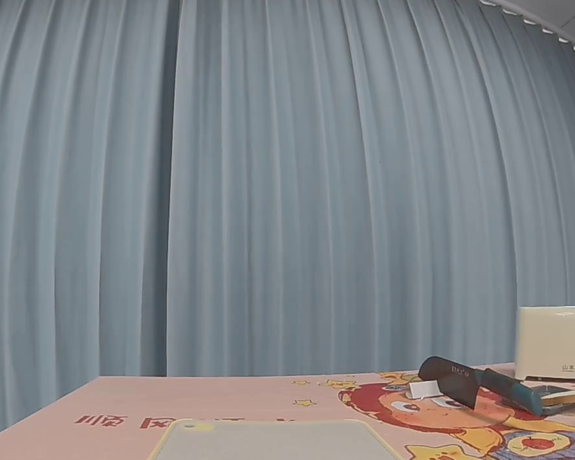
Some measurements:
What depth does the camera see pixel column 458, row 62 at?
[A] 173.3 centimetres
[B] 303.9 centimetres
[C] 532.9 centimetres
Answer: A
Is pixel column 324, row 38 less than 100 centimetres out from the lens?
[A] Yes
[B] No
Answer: B
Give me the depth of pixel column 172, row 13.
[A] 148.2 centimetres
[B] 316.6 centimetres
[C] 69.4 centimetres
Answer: A
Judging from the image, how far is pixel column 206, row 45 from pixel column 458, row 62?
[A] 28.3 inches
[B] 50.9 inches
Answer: B
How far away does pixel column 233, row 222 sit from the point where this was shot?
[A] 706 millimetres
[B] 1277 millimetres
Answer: B
